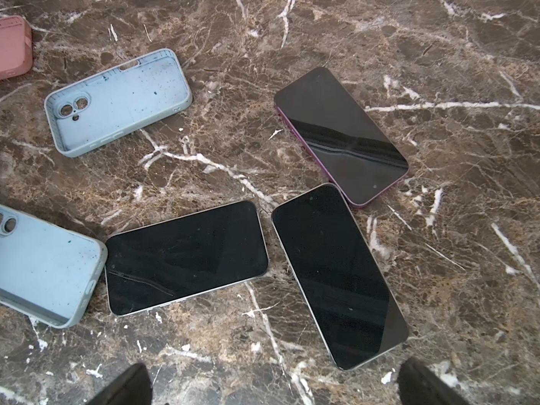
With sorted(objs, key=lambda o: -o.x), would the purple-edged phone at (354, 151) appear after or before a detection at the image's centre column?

Before.

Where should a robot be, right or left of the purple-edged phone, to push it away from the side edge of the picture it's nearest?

Right.

